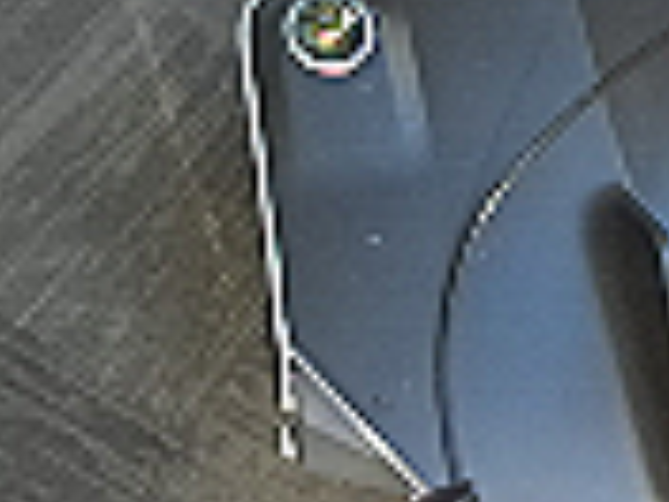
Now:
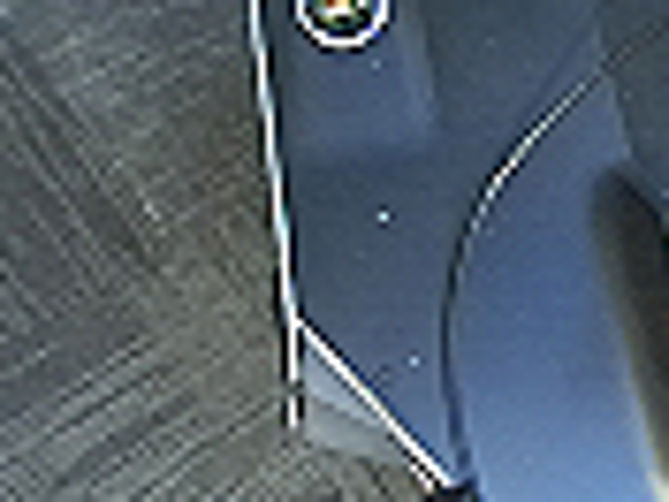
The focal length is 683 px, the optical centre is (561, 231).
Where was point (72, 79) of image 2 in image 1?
[27, 307]
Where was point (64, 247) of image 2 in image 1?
[89, 473]
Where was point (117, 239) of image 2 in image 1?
[138, 445]
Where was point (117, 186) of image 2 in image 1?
[116, 394]
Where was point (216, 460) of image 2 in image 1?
out of view
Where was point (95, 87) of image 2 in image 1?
[53, 306]
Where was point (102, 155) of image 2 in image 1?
[89, 370]
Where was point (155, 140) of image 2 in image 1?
[135, 335]
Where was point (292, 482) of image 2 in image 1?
out of view
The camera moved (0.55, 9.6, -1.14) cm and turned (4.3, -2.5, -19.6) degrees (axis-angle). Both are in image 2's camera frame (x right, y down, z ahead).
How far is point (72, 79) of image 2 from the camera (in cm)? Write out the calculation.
Same point in image 1: (27, 307)
Lens distortion: small
Corrected for the turn = (27, 307) rotated by (-4.3, 2.5, 19.6) degrees = (69, 181)
Disparity in y = 181 - 79 = 102 px
Pixels from centre = 181 - 231 = -50 px
Depth = (focal length * move down - pixels from centre * move ahead) / disparity = (683 * 9.6 - (-50) * (-1.14)) / 102 = (6556.8 - 57) / 102 = 6499.8 / 102 = 63.7 cm
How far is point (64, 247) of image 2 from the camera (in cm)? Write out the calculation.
Same point in image 1: (89, 473)
Lens distortion: small
Corrected for the turn = (89, 473) rotated by (-4.3, 2.5, 19.6) degrees = (61, 355)
Disparity in y = 355 - 247 = 108 px
Pixels from centre = 355 - 231 = 124 px
Depth = (focal length * move down - pixels from centre * move ahead) / disparity = (683 * 9.6 - 124 * (-1.14)) / 108 = (6556.8 - (-141.36)) / 108 = 6698.16 / 108 = 62.0 cm
